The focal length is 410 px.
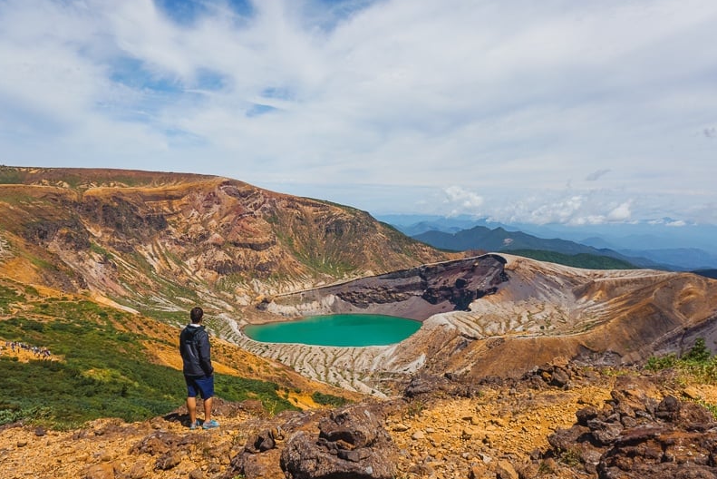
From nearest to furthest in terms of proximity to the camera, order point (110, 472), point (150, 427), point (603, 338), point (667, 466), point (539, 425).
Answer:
point (667, 466) < point (110, 472) < point (539, 425) < point (150, 427) < point (603, 338)

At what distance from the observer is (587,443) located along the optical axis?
7291 millimetres

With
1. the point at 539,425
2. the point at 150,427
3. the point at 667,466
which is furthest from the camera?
the point at 150,427

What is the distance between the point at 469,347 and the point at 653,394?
64644 mm

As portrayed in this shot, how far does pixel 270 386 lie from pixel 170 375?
6528mm

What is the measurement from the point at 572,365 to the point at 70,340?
28.9 metres

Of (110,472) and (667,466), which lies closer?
(667,466)

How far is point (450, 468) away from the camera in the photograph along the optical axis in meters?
7.04

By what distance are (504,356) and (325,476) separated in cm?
6021

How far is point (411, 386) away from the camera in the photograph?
13439 mm

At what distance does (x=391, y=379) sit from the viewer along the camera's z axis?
235 ft

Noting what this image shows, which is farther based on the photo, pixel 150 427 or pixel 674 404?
pixel 150 427

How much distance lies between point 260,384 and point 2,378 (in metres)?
14.6

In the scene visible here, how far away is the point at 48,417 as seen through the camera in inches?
480

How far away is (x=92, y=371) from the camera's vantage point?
2071 cm

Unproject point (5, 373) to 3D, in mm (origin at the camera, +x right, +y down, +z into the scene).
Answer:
(-14685, 5523, 17192)

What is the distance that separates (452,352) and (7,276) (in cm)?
6645

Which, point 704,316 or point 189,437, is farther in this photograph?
point 704,316

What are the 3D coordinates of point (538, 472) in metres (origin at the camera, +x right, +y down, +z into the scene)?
(2.82, 3.62, 6.63)

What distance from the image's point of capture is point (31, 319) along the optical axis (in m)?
29.8

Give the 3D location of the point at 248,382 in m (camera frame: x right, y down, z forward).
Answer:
(-7.39, 9.54, 27.98)

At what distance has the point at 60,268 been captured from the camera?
73795 mm

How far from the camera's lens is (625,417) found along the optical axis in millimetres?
7814
